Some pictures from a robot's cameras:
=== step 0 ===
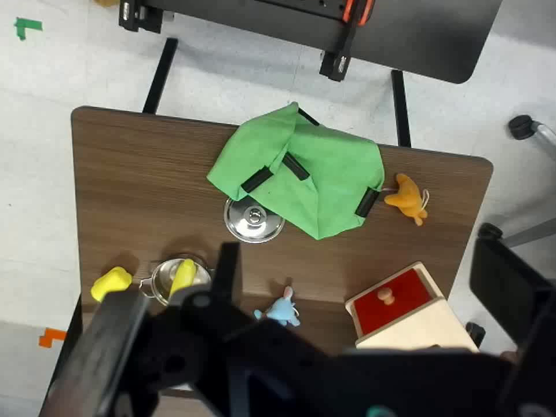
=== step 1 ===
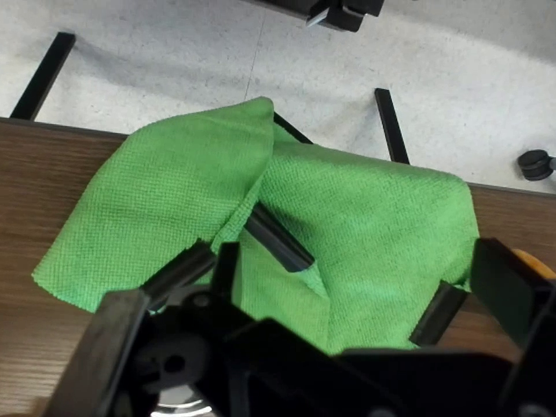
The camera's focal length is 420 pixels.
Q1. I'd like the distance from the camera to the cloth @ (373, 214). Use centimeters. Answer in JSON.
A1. {"result_cm": 22.3}

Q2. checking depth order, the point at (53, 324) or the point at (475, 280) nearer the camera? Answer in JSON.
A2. {"result": "point at (475, 280)"}

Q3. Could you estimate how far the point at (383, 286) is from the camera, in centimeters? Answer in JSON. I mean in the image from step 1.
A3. {"result_cm": 23.8}

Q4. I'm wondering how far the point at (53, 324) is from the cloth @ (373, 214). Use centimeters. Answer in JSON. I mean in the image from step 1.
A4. {"result_cm": 19.9}

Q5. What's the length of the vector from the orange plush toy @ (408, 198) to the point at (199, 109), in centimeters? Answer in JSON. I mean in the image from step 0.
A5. {"result_cm": 86.5}

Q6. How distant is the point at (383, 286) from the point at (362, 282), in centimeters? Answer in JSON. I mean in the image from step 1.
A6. {"result_cm": 1.3}

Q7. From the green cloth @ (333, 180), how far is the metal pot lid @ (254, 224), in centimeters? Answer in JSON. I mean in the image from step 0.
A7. {"result_cm": 14.8}

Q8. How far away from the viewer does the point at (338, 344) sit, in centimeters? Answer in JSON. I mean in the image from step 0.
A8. {"result_cm": 76.5}

